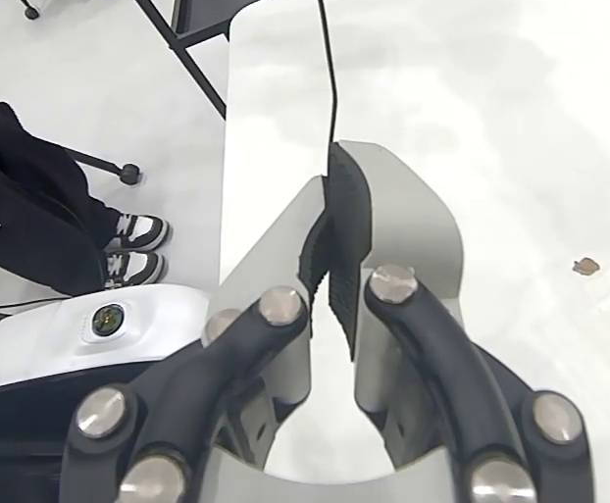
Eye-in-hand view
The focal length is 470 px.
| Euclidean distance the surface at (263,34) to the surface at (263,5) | 5 cm. |
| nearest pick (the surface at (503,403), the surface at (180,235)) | The surface at (503,403). |
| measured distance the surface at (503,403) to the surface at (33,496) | 75 cm. |
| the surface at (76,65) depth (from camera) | 164 cm. |
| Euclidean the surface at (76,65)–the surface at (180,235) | 97 cm. |
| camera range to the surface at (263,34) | 47 cm. |
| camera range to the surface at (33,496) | 67 cm. |
